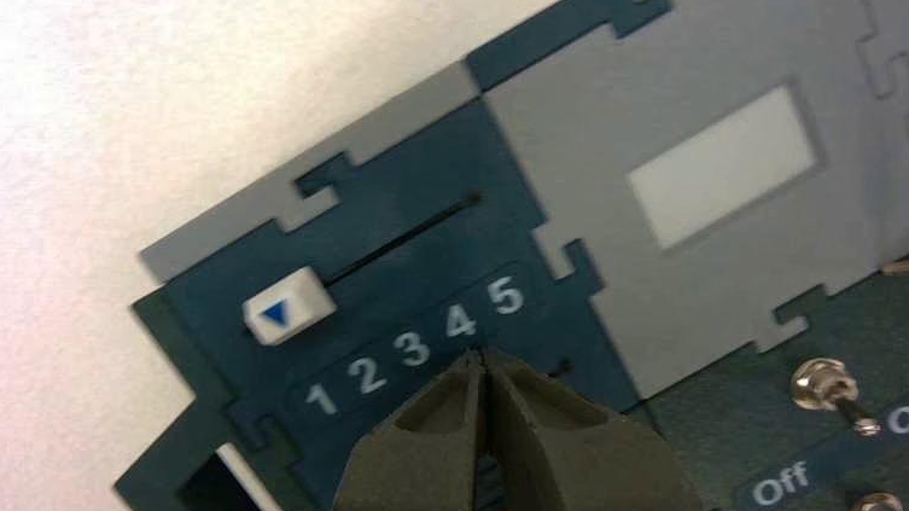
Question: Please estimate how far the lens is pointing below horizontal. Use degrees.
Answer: 80 degrees

